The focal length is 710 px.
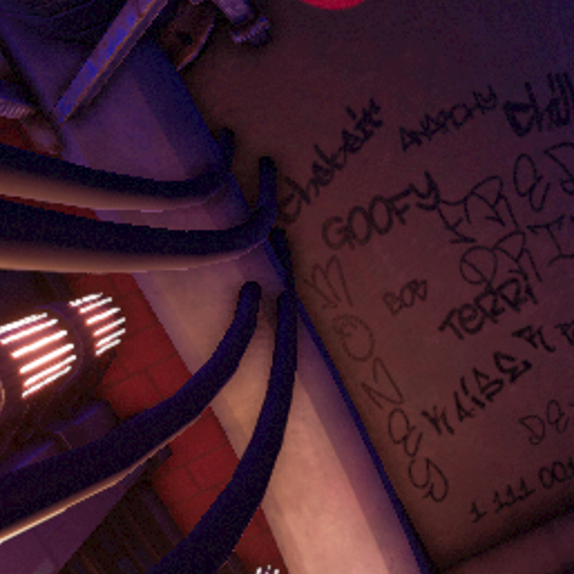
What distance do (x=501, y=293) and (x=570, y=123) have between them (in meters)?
1.96

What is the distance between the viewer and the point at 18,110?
6.55m

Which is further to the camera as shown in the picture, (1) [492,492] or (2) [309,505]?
(1) [492,492]

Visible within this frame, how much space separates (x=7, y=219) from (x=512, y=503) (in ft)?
24.9

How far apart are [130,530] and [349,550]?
5016 mm

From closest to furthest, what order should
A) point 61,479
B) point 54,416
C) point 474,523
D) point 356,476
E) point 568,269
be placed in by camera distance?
1. point 61,479
2. point 356,476
3. point 568,269
4. point 474,523
5. point 54,416

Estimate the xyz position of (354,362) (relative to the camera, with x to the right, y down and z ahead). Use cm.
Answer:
(81, 90, 823)

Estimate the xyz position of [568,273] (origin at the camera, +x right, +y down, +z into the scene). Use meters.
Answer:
(3.21, -0.15, 7.78)

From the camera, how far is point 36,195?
312 cm

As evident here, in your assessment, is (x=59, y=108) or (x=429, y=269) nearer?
(x=59, y=108)

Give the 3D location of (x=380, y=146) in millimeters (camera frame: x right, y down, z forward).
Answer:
(1067, -1459, 7904)

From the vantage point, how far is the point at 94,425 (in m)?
10.1

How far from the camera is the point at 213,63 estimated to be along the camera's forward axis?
26.4 ft

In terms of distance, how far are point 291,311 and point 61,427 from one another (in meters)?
4.33

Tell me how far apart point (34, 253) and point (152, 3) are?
3.23m

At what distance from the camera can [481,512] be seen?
27.1 ft

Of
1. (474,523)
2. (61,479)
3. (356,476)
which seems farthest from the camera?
(474,523)

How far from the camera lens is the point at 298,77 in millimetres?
7941

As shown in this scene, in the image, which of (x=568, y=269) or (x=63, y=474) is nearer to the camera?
(x=63, y=474)

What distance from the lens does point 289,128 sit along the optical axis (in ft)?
26.3

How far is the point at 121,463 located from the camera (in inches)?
112

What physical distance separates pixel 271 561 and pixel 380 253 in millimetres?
5572

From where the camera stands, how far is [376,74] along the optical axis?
25.7ft
